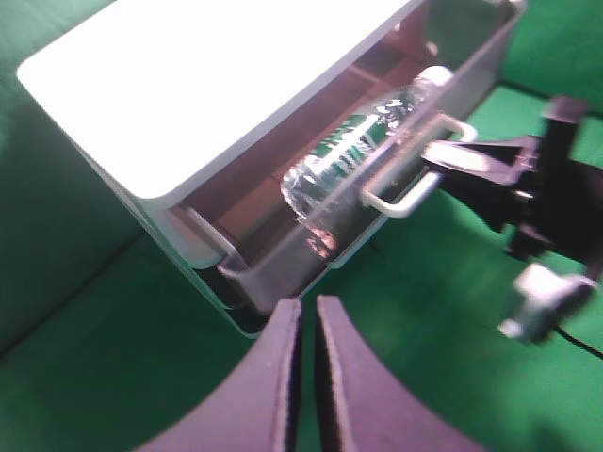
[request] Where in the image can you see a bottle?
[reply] column 353, row 155
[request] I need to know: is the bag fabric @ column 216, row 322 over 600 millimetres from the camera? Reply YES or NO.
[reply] I can't spot any bag fabric.
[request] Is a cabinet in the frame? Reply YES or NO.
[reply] YES.
